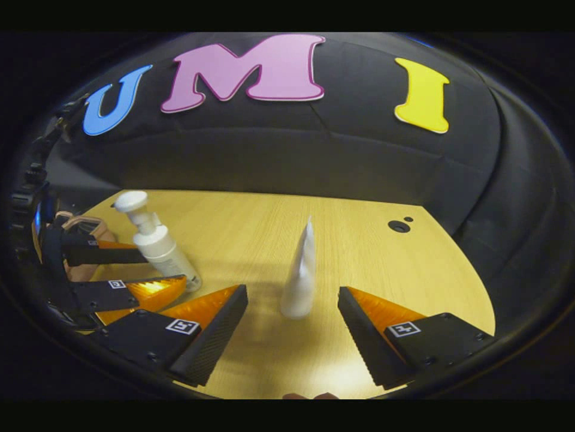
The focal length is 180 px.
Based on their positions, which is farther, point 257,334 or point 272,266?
point 272,266

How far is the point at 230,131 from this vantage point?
374mm

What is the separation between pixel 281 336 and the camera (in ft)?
0.52

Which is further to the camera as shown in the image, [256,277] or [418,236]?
[418,236]

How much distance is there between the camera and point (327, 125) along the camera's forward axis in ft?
1.15

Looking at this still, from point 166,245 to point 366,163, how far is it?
0.45 metres

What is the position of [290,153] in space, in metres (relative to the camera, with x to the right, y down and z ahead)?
(0.006, -0.173, 0.416)

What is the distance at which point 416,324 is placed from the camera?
5.8 cm

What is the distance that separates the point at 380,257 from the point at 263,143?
0.37 metres

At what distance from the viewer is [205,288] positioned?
213 millimetres

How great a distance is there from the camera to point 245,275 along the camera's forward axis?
0.24 metres

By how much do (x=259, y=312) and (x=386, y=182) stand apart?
1.536 ft

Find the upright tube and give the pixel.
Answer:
(299, 276)

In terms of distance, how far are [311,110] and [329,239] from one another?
1.029 feet

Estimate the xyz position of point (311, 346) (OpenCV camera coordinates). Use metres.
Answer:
(0.025, 0.159, 0.145)

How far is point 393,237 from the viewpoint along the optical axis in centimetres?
32.4

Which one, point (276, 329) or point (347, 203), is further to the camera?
point (347, 203)

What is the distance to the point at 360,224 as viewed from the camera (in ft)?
1.22
